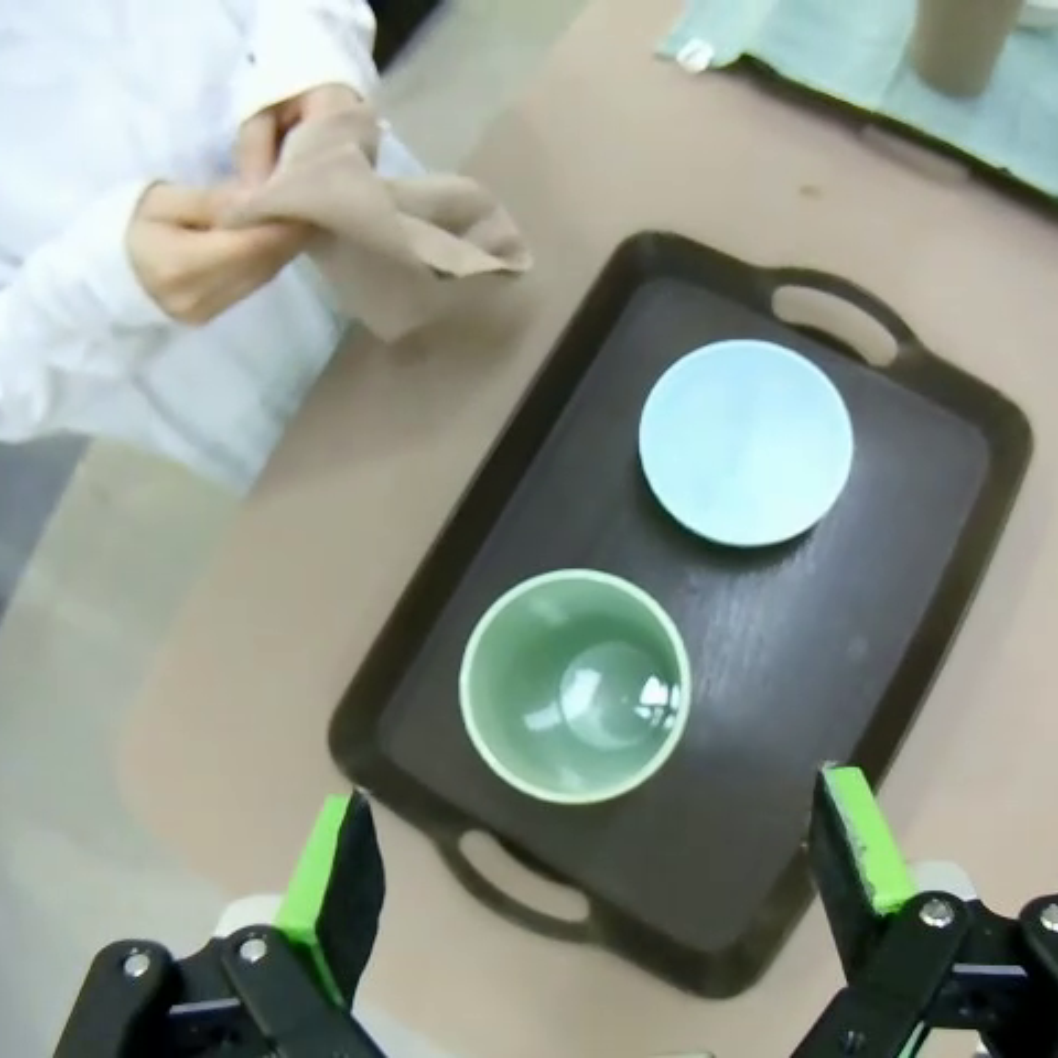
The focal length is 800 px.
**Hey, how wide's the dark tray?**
28.4 cm

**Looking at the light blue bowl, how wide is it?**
11.4 cm

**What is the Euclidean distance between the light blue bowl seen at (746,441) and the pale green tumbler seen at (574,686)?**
16.5 cm

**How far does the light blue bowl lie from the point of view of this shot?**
41.0 cm

